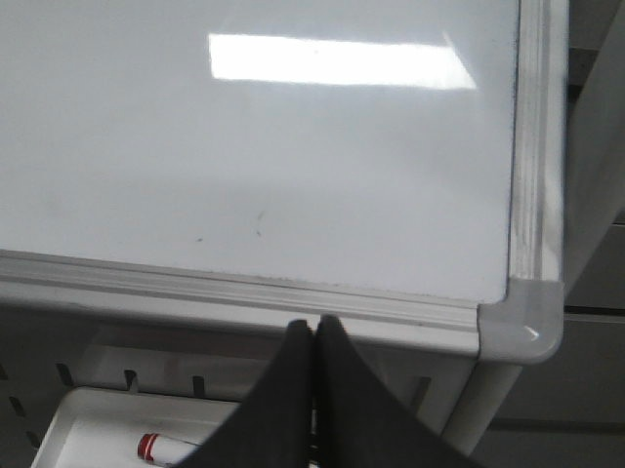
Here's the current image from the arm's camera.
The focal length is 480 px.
What depth does the camera see the spot at 287,181 at?
7.4 inches
What's the distance to the red-banded marker seen at 171,448 from the camera position?
11.3 inches
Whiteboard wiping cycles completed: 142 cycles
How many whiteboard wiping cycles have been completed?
142 cycles
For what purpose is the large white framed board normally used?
It is normally used for writing or drawing with erasable markers.
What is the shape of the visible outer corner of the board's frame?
Rounded
Work out how far the white tray seen at 108,429 is from the camera's viewpoint.
11.6 inches
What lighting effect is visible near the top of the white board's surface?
A bright reflected glare
